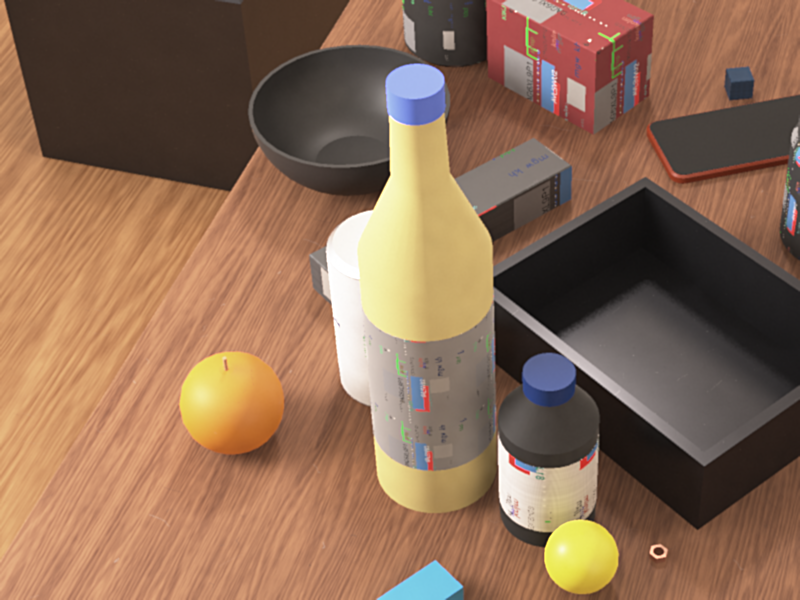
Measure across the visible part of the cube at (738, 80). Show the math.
Physical span ≈ 2.4 cm
Edge pixels: (737, 68), (740, 99)
Apparent span = √((740 - 737)² + (99 - 68)²) = 31 px
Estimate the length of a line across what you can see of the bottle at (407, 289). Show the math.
Physical span ≈ 7.3 cm
Edge pixels: (361, 294), (492, 282)
Apparent span = √((492 - 361)² + (294 - 282)²) = 132 px
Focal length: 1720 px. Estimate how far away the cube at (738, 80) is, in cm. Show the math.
Depth = focal length × physical span / apparent span = 1720 × 2.4 / 31 = 133.2 cm
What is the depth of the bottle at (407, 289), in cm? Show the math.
Depth = focal length × physical span / apparent span = 1720 × 7.3 / 132 = 95.1 cm
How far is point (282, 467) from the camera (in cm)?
109.7
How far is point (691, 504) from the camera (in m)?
1.034
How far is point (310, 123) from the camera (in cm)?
133.5
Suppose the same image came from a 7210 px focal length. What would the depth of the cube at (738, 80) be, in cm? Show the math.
Depth = focal length × physical span / apparent span = 7210 × 2.4 / 31 = 558.2 cm
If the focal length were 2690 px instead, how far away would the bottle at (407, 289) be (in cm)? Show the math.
Depth = focal length × physical span / apparent span = 2690 × 7.3 / 132 = 148.8 cm
